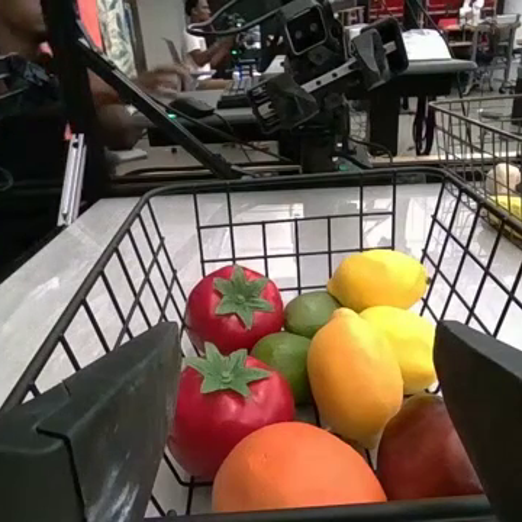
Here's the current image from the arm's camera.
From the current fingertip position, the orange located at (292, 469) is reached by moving 0.0 inches left, 3.3 inches down and 1.9 inches forward.
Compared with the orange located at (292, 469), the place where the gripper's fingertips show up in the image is higher.
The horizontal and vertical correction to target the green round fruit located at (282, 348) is 0.0 inches left and 4.0 inches down.
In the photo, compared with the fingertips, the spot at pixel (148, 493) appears lower.
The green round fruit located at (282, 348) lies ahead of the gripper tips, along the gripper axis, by 6.5 inches.
